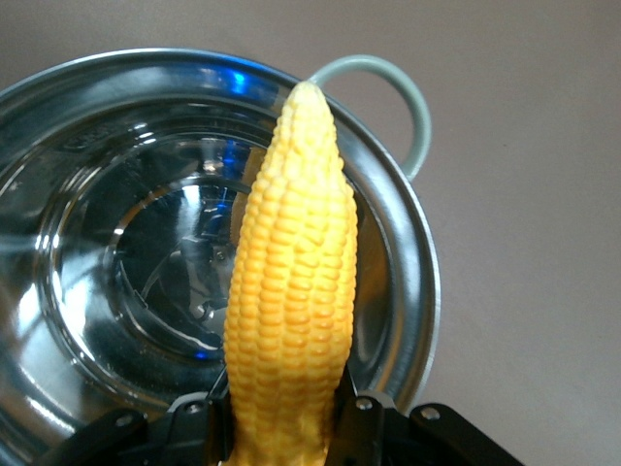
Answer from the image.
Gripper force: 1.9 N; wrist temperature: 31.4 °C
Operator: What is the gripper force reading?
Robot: 1.9 N
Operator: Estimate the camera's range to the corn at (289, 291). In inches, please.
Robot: 4.6 inches
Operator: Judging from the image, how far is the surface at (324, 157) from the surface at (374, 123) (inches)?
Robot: 7.6 inches
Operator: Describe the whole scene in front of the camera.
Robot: A yellow ear of corn is held between the black jaws of a gripper. Behind it is a shiny metal pot or pan with a pale grey-green loop handle. Both are seen against a plain greyish-brown surface.
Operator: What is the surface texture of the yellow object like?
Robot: It is bumpy, with rows of rounded kernels.
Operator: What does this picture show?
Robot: It shows a gripper holding an ear of corn over a shiny metal pot or pan.
